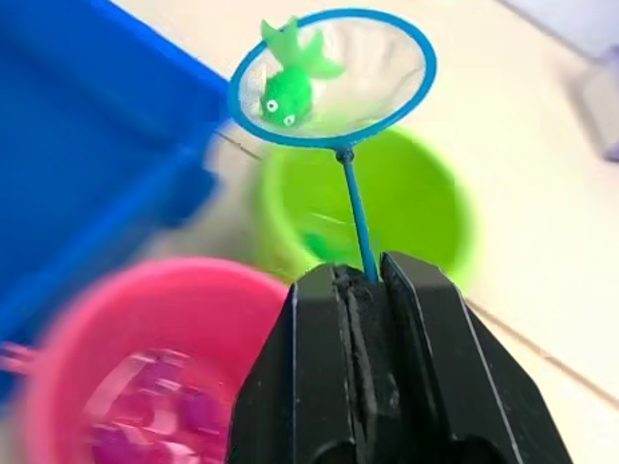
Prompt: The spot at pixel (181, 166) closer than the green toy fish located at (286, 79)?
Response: nope

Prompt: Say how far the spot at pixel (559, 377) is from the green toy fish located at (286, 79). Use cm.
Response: approx. 27.8 cm

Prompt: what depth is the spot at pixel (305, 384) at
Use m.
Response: approx. 0.060 m

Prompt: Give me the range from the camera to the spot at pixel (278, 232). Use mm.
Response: approx. 225 mm

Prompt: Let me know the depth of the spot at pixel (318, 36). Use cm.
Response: approx. 19.9 cm

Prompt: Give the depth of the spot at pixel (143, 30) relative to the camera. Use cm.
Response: approx. 28.9 cm

